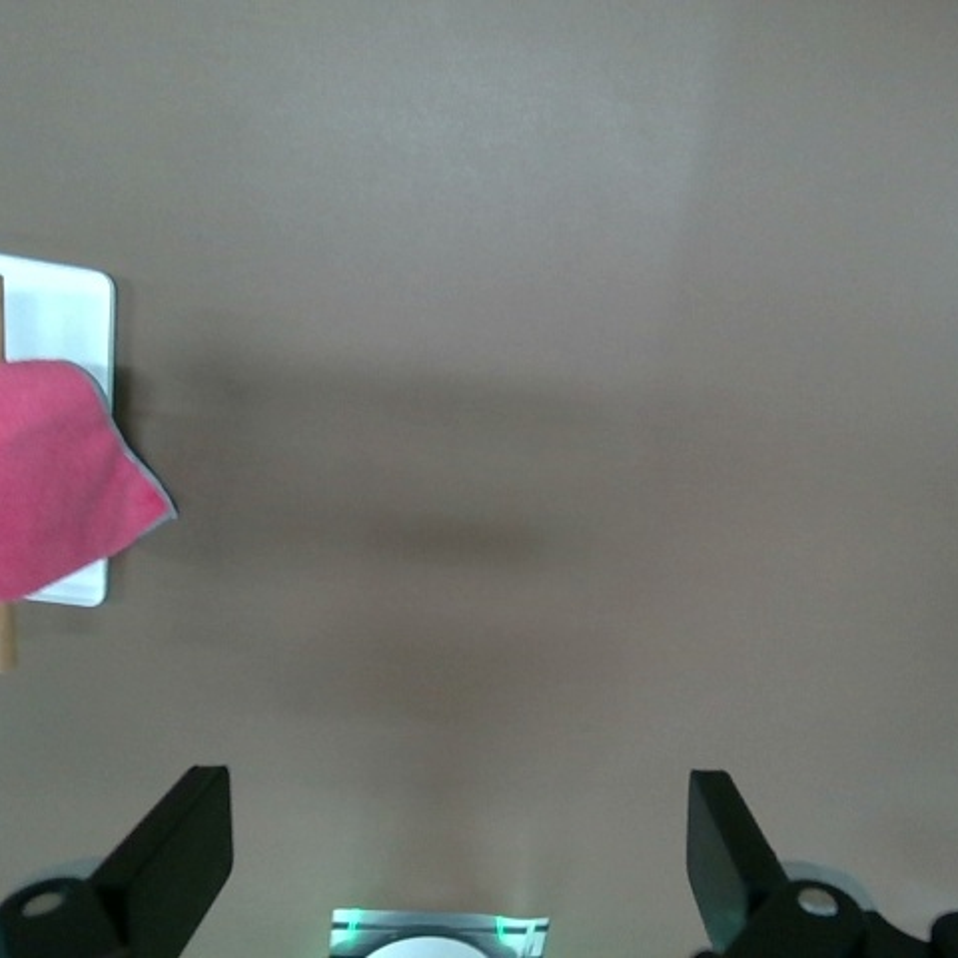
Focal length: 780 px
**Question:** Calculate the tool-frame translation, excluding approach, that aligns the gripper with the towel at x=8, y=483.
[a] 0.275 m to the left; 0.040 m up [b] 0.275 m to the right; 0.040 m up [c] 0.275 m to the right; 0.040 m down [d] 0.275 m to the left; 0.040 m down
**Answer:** a

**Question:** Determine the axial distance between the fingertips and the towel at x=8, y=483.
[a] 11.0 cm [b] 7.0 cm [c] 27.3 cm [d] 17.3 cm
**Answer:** c

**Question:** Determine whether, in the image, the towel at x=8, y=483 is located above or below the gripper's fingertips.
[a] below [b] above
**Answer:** b

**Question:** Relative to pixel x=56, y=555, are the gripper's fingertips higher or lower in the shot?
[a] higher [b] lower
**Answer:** b

